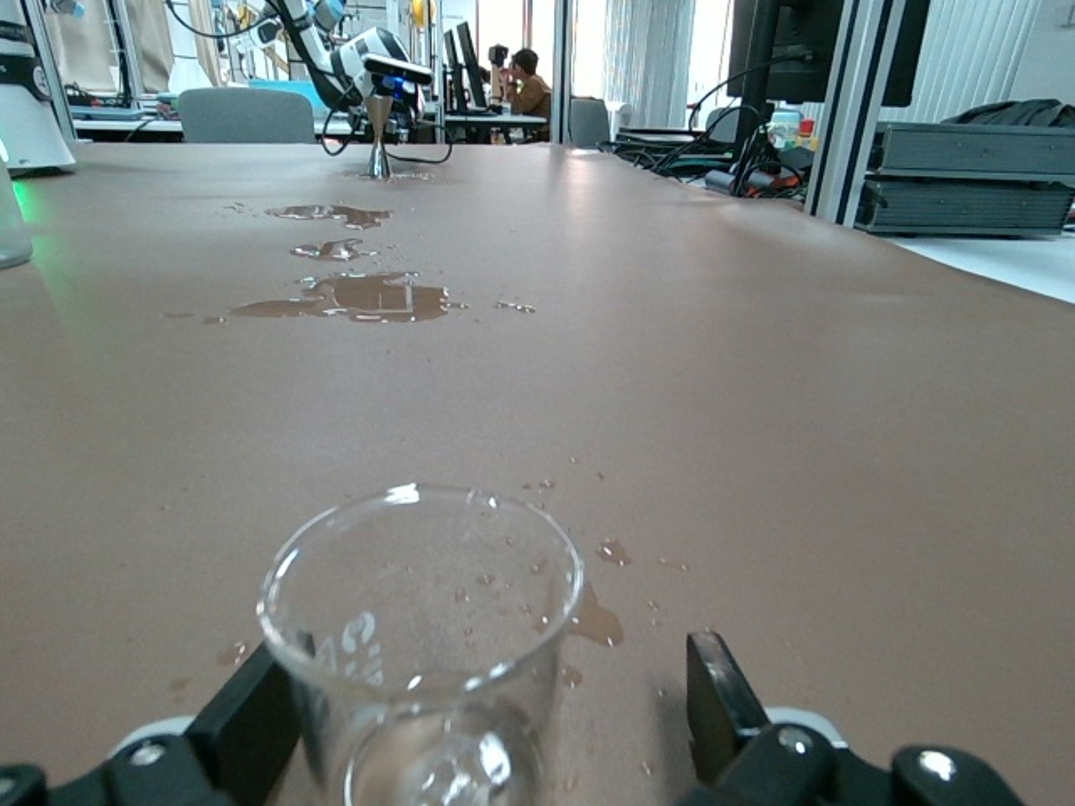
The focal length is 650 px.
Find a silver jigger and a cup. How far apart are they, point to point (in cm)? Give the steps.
Silver jigger: at (378, 104), depth ~ 112.0 cm
Cup: at (415, 608), depth ~ 17.0 cm
Gap in the image plane ~ 62.6 cm
Depth gap = 112.0 - 17.0 = 95.0 cm
Distance = sqrt(gap in the image plane**2 + depth gap**2) = sqrt(62.6**2 + 95.0**2) = 113.8 cm
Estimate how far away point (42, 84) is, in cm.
90.9
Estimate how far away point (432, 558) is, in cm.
18.8
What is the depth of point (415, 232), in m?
0.641
